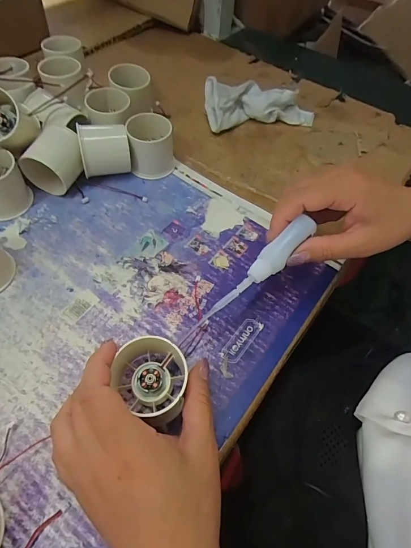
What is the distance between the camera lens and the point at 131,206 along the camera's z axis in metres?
0.357

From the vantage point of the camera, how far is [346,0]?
6.058 ft

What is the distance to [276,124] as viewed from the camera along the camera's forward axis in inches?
18.23

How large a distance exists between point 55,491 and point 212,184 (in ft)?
1.056

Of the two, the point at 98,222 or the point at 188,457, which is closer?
the point at 188,457

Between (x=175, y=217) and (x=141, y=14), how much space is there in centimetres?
50.1

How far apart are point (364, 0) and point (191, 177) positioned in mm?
2179

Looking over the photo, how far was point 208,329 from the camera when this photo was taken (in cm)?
28.7

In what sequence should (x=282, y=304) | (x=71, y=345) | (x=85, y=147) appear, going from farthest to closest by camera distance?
(x=85, y=147)
(x=282, y=304)
(x=71, y=345)

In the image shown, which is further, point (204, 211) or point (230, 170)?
point (230, 170)

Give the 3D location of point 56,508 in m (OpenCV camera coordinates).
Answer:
(-0.096, 0.152, 0.211)

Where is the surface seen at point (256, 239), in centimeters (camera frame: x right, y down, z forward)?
(5.4, -3.7, 34.7)

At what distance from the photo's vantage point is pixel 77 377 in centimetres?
25.8

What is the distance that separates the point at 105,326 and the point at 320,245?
192 millimetres

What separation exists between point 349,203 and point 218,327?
14.7 cm

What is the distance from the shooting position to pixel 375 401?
0.237 meters

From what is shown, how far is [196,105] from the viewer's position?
1.551 ft

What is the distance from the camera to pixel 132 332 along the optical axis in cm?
28.2

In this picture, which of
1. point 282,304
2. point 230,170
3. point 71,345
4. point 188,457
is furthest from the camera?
point 230,170

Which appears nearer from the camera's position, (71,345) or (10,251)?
(71,345)

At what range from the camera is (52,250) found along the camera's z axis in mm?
321

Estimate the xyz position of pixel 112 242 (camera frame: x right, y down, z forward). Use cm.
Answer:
(-9.4, -3.3, 33.2)
